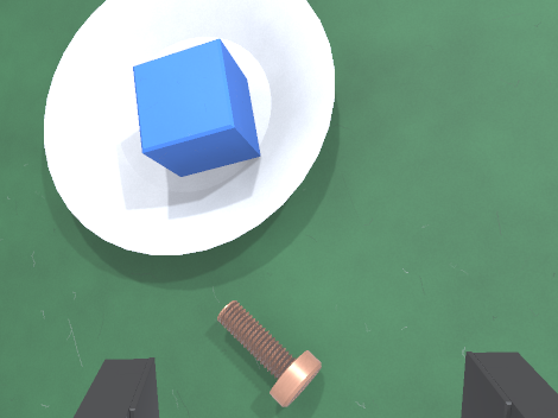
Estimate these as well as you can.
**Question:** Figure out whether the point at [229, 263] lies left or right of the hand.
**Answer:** left

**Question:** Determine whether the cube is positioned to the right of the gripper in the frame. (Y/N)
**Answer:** N

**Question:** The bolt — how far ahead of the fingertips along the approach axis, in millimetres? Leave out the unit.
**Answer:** 82

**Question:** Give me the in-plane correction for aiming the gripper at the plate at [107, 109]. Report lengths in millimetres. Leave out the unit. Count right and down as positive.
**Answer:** -89, -54

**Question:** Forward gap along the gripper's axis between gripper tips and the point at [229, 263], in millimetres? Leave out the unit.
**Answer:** 119

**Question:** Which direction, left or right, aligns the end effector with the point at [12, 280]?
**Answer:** left

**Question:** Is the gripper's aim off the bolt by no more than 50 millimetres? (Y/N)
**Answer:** Y

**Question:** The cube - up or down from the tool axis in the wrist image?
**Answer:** up

